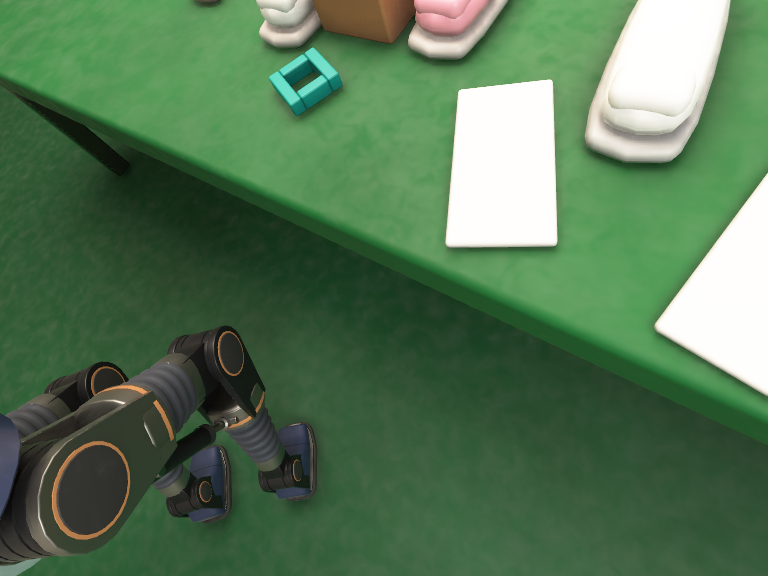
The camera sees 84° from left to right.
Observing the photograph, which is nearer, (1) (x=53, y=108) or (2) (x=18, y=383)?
(1) (x=53, y=108)

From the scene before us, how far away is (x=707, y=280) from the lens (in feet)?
1.195

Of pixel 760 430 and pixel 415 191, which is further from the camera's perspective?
pixel 415 191

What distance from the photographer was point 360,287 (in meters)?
1.291

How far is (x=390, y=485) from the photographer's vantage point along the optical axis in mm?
1046

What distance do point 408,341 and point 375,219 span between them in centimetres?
73.2

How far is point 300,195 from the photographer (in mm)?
535

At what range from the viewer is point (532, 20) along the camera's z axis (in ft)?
1.818

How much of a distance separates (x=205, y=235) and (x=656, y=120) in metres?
1.455

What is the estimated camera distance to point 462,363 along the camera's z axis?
3.676 feet

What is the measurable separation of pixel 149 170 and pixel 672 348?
194.1 centimetres

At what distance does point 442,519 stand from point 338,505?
25.8 cm

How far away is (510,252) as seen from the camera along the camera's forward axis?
43.2 cm

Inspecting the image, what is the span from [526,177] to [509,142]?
0.052m

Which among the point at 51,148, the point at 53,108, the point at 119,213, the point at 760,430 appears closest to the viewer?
the point at 760,430

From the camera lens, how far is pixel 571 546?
906 millimetres

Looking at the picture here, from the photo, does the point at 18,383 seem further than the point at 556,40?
Yes

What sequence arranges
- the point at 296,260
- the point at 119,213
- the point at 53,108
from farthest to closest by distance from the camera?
the point at 119,213 → the point at 296,260 → the point at 53,108

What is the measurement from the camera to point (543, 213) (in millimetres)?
429

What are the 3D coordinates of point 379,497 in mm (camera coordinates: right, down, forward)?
(-11, 511, 1041)

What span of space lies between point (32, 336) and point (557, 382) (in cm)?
178.7

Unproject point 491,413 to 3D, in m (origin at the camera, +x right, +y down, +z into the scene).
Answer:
(0.265, 0.310, 1.053)

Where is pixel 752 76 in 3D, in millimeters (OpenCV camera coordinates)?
(381, -219, 441)
